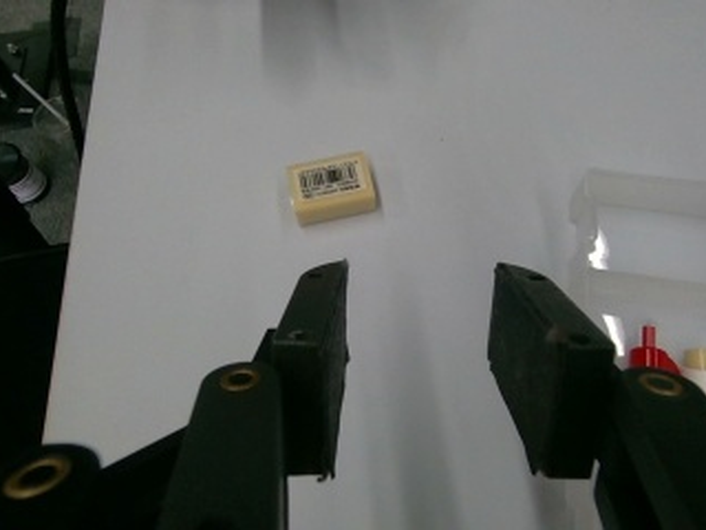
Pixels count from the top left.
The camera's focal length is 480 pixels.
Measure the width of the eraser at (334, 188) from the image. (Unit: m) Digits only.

0.024

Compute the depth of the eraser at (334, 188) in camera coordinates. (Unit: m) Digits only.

0.188

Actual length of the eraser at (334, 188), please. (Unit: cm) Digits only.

3.4

